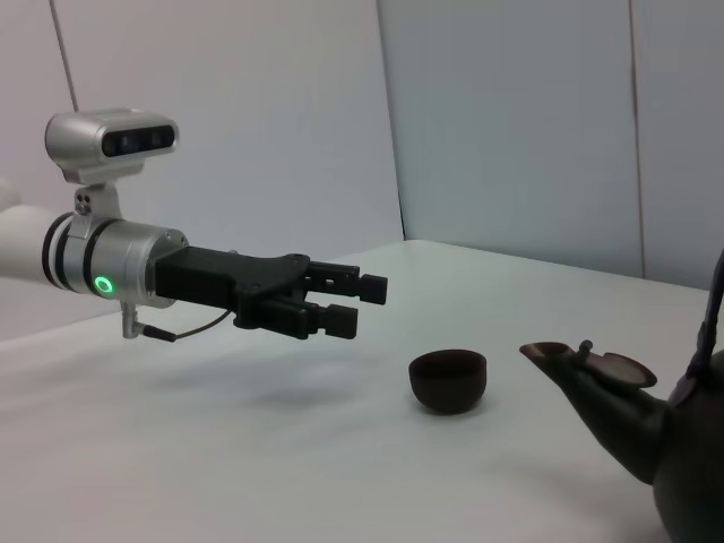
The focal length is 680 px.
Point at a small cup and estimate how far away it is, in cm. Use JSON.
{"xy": [448, 379], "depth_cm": 43.1}
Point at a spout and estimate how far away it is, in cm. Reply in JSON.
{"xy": [627, 419], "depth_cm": 26.5}
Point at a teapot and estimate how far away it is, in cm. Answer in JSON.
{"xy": [668, 441], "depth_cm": 25.1}
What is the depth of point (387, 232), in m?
0.966
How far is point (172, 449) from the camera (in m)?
0.445
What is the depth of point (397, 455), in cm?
39.9
